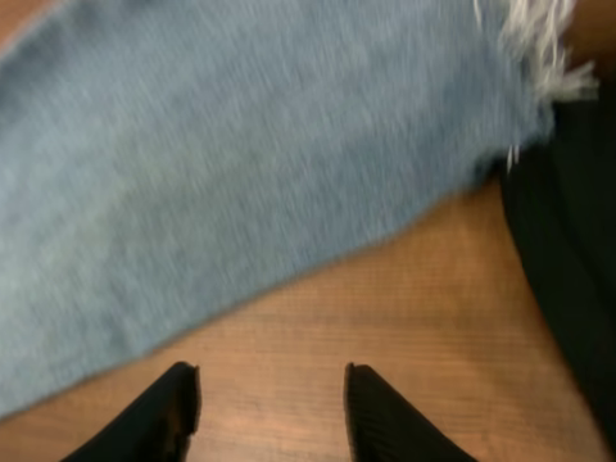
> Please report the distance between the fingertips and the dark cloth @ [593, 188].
3.8 inches.
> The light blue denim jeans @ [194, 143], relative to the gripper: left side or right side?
Left.
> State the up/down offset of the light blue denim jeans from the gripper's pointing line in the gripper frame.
1.3 inches up.
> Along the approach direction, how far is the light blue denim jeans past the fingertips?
4.0 inches.
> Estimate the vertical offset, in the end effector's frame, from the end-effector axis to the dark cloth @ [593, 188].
1.4 inches up.
